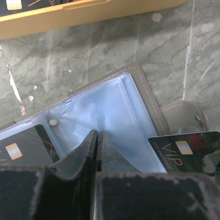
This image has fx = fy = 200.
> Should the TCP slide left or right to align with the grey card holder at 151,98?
right
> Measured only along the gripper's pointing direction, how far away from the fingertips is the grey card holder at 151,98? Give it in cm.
2.6
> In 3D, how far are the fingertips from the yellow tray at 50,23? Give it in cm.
8.2
